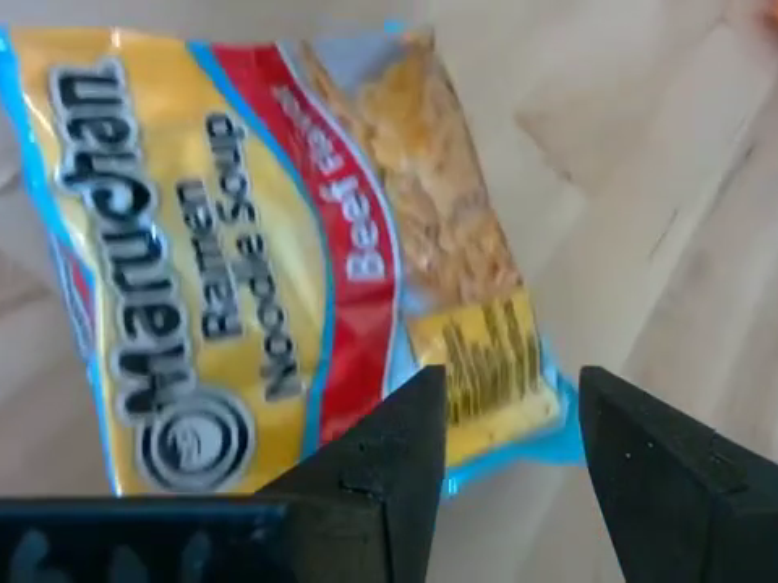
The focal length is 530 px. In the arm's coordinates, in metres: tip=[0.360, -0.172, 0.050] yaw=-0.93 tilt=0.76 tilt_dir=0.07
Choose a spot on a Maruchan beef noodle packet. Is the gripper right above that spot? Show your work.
Maruchan beef noodle packet: pixel (268, 277)
Spot straight below the gripper: (470, 395)
Offset right in the image ~ -0.048 m
Offset up in the image ~ 0.024 m
Image right, in the arm's axes = (cos(yaw), sin(yaw)) = (cos(-0.93), sin(-0.93)) = (0.598, -0.802)
Image up, in the arm's axes = (-sin(yaw), cos(yaw)) = (0.802, 0.598)
Move = offset right * image right + offset up * image up = -0.048 * (0.598, -0.802) + 0.024 * (0.802, 0.598) = (-0.009, 0.053) m
Goal = tip + move = (0.360, -0.172) + (-0.009, 0.053) = (0.351, -0.119) m
Length of the move = sqrt((-0.009)**2 + 0.053**2) = 0.054 m
Lined up (within 0.02 m)? 0.054 >= 0.02, so no
